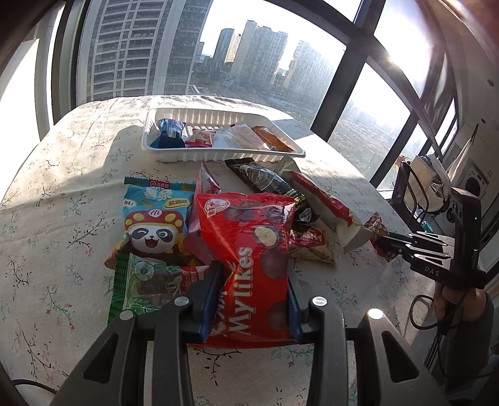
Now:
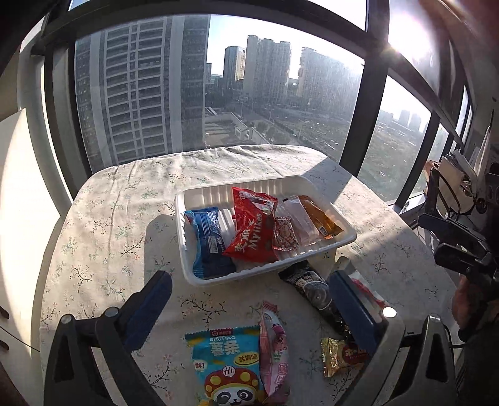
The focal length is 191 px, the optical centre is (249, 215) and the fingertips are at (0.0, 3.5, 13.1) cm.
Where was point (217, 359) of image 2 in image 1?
[147, 201]
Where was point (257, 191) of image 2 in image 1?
[219, 119]
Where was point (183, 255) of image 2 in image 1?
[144, 137]
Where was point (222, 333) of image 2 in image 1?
[160, 184]
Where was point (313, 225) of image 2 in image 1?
[264, 143]
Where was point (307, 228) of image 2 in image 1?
[257, 143]
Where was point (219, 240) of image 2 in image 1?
[178, 131]
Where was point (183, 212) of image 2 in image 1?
[153, 120]
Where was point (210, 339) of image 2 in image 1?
[147, 187]
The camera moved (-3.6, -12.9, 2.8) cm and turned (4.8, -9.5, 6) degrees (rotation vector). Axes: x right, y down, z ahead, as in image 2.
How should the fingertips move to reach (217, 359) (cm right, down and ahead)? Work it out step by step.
In image 1: (147, 201)
Lens distortion: too large to triangulate
Depth by eye ~ 14.5 cm
Right of the camera ~ -3.1 cm
Down from the camera ~ 13.8 cm
From the fingertips = (right, down, depth) - fingertips = (-3.1, 13.8, 14.5) - (0.0, 3.5, 13.1) = (-3.1, 10.3, 1.4) cm
Between the fingers? no
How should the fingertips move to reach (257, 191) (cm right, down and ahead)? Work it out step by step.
In image 1: (219, 119)
Lens distortion: too large to triangulate
Depth by eye ~ 38.4 cm
Right of the camera = (x - centre x) * depth / focal length = (257 - 249) * 38.4 / 191 = 1.6 cm
Down from the camera = (y - centre y) * depth / focal length = (191 - 215) * 38.4 / 191 = -4.8 cm
From the fingertips = (right, down, depth) - fingertips = (1.6, -4.8, 38.4) - (0.0, 3.5, 13.1) = (1.6, -8.3, 25.3) cm
Between the fingers? no
